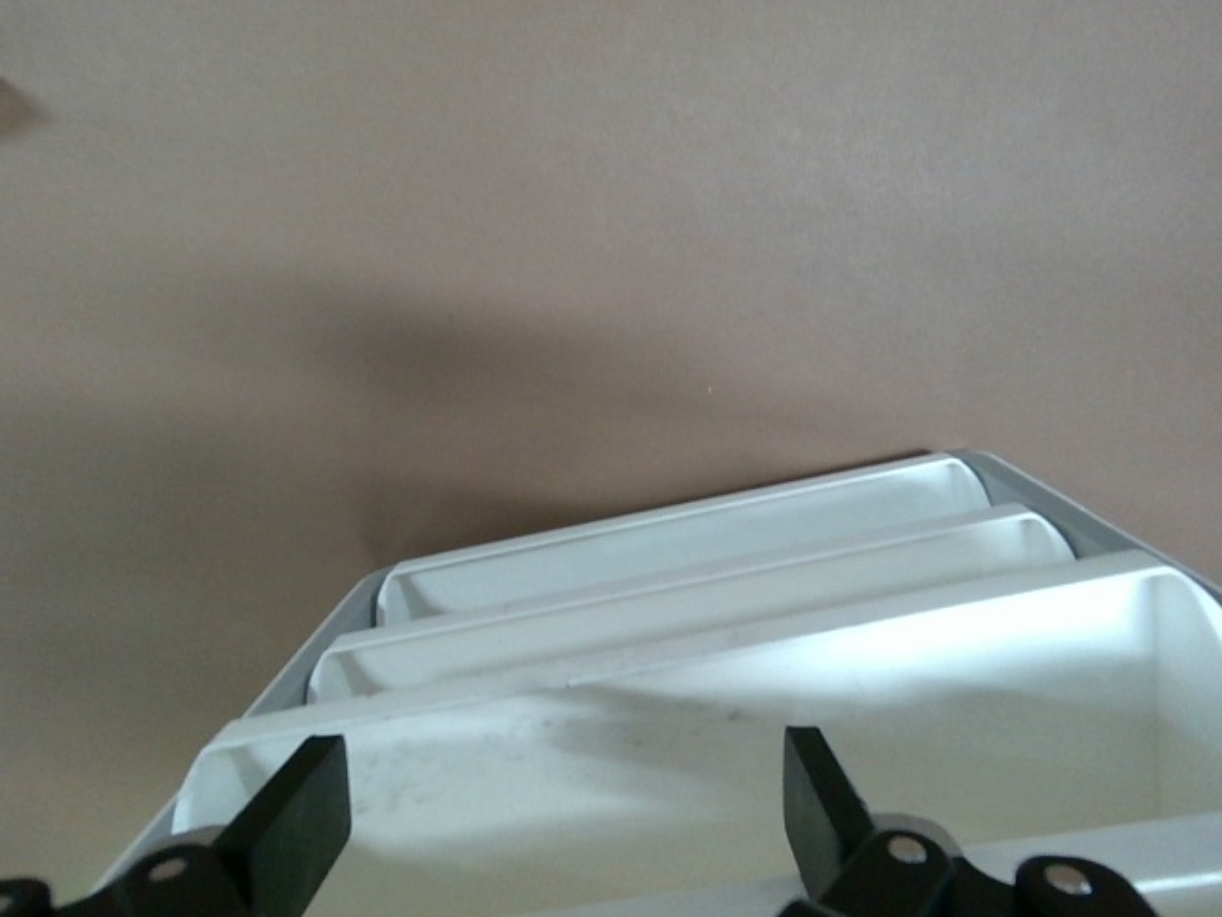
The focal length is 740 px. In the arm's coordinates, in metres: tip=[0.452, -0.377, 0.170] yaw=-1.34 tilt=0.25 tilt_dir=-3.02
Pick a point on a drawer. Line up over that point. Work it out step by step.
Drawer: pixel (667, 686)
Going straight down, the gripper lands at: (578, 682)
Error right in the picture ≈ 0.023 m
Error up in the picture ≈ 0.000 m
Picture right, in the arm's axes = (cos(yaw), sin(yaw)) = (cos(-1.34), sin(-1.34)) = (0.229, -0.973)
Picture up, in the arm's axes = (-sin(yaw), cos(yaw)) = (0.973, 0.229)
Move = error right × picture right + error up × picture up = 0.023 × (0.229, -0.973) + 0.000 × (0.973, 0.229) = (0.005, -0.022) m
Target = tip + move = (0.452, -0.377) + (0.005, -0.022) = (0.457, -0.399) m
Distance to move = √(0.005² + (-0.022)²) = 0.023 m
Lined up already (within 0.02 m)? 0.023 ≥ 0.02, so no
